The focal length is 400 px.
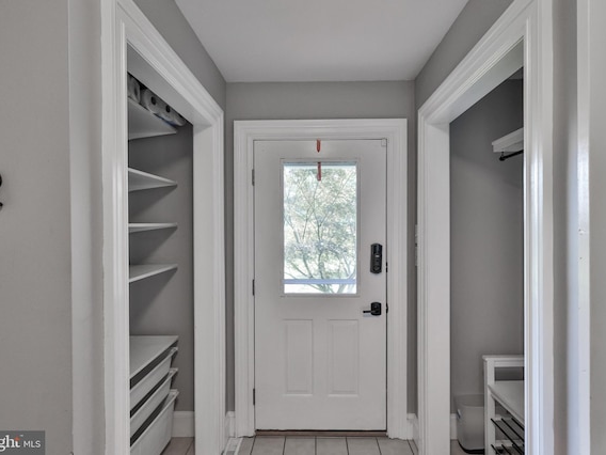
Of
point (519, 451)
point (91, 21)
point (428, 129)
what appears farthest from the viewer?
point (428, 129)

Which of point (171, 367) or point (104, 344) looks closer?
point (104, 344)

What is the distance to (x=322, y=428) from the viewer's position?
2.66 metres

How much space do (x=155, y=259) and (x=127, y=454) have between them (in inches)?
61.8

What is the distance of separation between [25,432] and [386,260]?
2.07 m

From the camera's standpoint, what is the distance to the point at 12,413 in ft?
3.37

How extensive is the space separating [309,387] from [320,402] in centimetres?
12

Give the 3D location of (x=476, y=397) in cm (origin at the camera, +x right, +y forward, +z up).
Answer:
(112, 253, -110)

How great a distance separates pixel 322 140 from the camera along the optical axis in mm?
2638

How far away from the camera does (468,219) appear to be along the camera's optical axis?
2.57 meters

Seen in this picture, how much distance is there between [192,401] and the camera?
2.67 meters

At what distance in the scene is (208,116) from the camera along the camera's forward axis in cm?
225

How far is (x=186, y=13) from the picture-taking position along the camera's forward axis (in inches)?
71.3

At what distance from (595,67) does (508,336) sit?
2.23 meters

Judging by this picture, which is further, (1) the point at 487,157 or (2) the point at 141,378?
(1) the point at 487,157

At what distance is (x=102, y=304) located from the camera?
1115mm

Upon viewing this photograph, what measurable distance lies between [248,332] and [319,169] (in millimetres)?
1190

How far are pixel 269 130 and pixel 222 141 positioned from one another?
12.9 inches

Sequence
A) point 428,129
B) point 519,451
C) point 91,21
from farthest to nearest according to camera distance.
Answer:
point 428,129 > point 519,451 > point 91,21

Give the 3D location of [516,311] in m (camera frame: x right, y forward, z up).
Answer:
(1.40, 2.56, -0.55)

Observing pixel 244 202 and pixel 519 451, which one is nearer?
pixel 519 451

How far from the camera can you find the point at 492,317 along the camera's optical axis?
101 inches

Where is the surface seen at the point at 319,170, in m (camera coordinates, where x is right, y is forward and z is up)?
(0.11, 2.64, 0.38)
